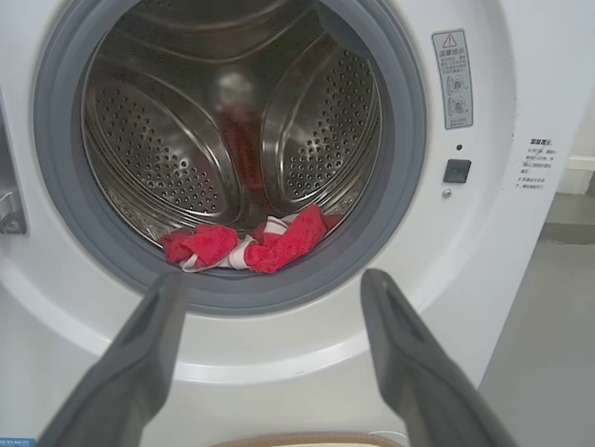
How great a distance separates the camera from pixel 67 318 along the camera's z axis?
0.423 metres

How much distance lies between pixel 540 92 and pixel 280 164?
43.8 cm

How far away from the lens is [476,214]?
0.435 meters

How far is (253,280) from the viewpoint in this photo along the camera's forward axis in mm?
473

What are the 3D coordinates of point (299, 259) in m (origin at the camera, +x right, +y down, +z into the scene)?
(0.002, 0.041, 0.484)

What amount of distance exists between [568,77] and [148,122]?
1.925 ft

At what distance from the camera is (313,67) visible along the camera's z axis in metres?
0.691

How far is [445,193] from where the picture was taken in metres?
0.426

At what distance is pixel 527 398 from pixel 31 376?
2.661 ft

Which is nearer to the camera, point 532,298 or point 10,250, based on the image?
point 10,250

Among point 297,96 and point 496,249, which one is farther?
point 297,96

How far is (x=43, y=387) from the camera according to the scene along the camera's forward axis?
439 mm

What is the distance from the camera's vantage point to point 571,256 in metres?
1.349

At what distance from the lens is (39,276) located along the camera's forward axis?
40.4cm

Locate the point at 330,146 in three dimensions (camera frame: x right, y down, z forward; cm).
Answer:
(5.6, -13.1, 76.4)

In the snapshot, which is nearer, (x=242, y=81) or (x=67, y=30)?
(x=67, y=30)

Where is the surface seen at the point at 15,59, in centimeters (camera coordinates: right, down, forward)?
(-21.8, -12.8, 32.7)

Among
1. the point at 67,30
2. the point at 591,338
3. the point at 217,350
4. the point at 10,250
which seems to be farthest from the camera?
the point at 591,338

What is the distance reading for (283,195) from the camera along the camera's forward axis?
77.2 cm

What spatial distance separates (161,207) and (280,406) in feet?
1.438

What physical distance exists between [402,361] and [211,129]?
27.39 inches

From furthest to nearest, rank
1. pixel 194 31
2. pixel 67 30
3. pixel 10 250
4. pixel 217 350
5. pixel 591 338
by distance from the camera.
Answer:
pixel 591 338 > pixel 194 31 > pixel 217 350 > pixel 10 250 > pixel 67 30

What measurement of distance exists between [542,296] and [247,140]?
873 millimetres
